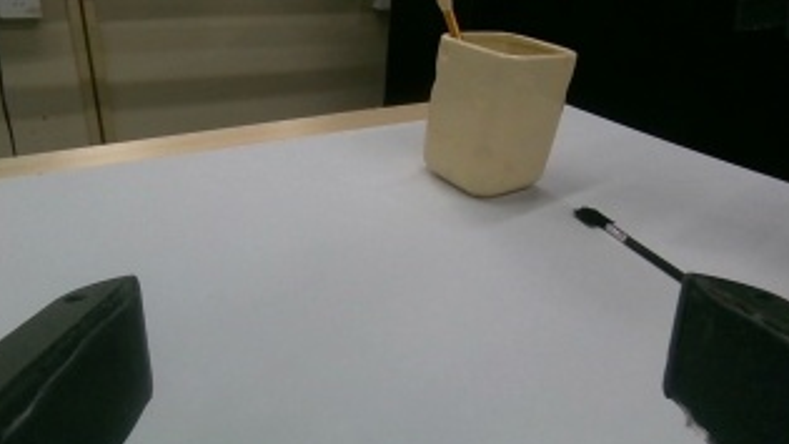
- the cup how wide
In millimeters, please. Just the number.
= 100
- Guess how far the cup is from the lens. In millimeters, please. Just the number.
= 389
- Camera distance of the black brush, in millimeters? Just the number.
= 387
